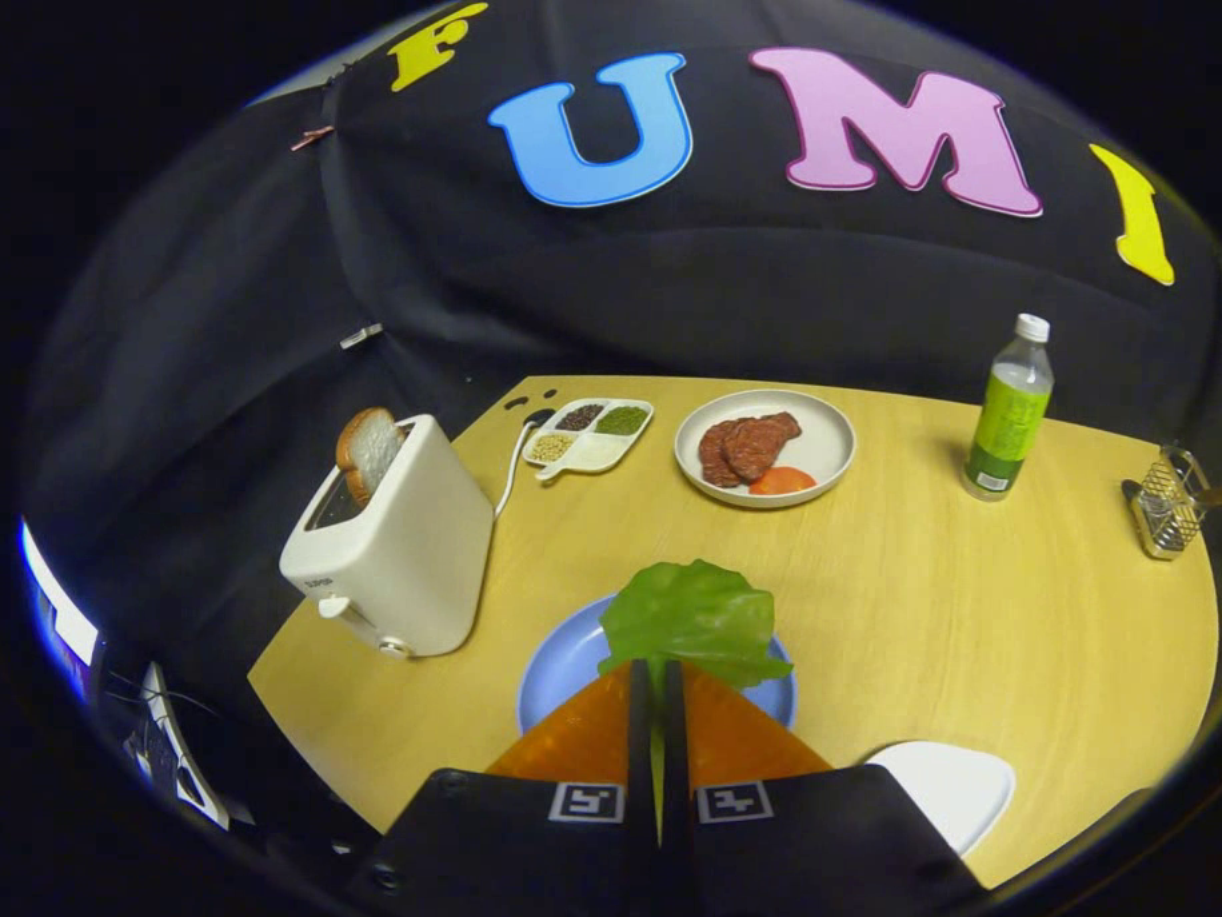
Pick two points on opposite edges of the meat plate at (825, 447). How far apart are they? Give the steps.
Physical size ~ 20.2 cm
Edges: (674, 449), (855, 449)
Apparent size = 855 - 674 = 181 px
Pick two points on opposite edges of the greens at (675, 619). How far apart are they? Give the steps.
Physical size ~ 6.8 cm
Edges: (604, 611), (772, 631)
Apparent size = sqrt((772 - 604)**2 + (631 - 611)**2) = 169 px
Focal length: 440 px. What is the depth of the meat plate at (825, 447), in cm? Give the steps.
Depth = focal length * physical size / apparent size = 440 * 20.2 / 181 = 49.1 cm
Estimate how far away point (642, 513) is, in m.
0.443
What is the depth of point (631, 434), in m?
0.532
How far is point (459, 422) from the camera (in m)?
0.934
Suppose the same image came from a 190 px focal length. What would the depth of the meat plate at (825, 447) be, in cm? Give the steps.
Depth = focal length * physical size / apparent size = 190 * 20.2 / 181 = 21.2 cm
